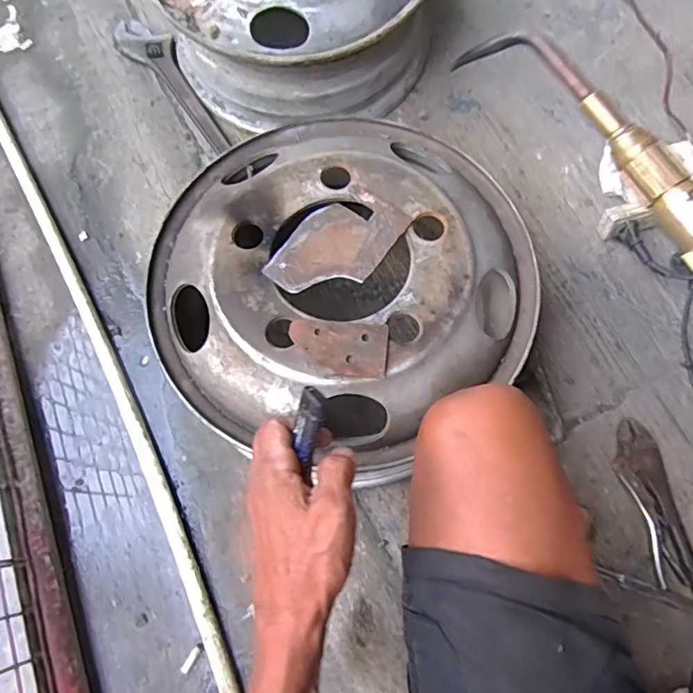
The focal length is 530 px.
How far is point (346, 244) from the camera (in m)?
0.56
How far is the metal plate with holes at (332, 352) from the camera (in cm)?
52.1
